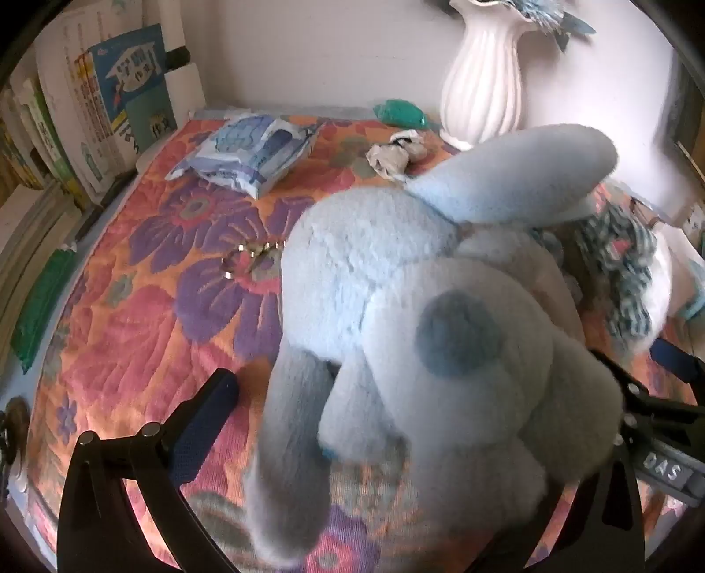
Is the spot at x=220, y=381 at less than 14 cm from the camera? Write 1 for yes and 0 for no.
1
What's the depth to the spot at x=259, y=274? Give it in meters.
Close to 0.140 m.
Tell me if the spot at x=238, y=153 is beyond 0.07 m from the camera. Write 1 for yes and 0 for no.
1
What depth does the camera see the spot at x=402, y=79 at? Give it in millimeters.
About 253 mm.
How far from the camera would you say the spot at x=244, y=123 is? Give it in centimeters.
Close to 16.5 cm.
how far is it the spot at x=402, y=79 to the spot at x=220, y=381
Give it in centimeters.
Approximately 35.7 cm.
